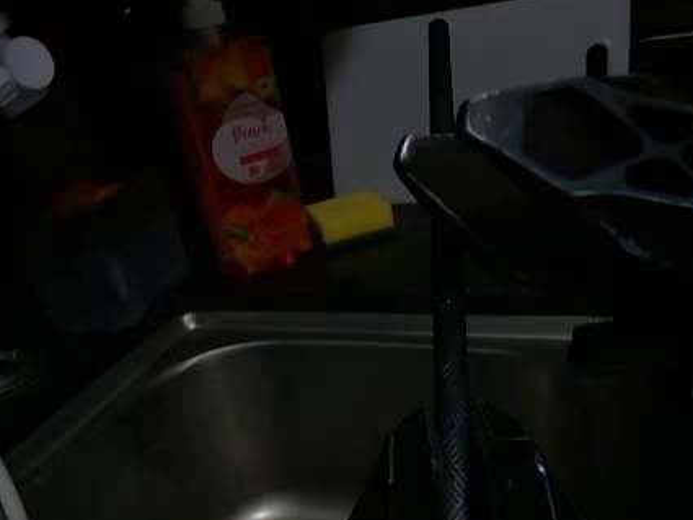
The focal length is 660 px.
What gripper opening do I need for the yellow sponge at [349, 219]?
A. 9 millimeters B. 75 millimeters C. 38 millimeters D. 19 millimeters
B
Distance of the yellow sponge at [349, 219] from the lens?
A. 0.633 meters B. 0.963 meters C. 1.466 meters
A
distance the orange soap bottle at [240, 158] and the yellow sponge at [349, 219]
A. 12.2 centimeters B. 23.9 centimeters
A
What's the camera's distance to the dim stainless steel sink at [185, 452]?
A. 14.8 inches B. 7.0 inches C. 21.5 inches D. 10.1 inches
C
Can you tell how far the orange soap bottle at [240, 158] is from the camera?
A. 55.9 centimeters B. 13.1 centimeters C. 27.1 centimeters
A
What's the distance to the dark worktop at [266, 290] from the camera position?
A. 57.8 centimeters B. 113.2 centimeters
A
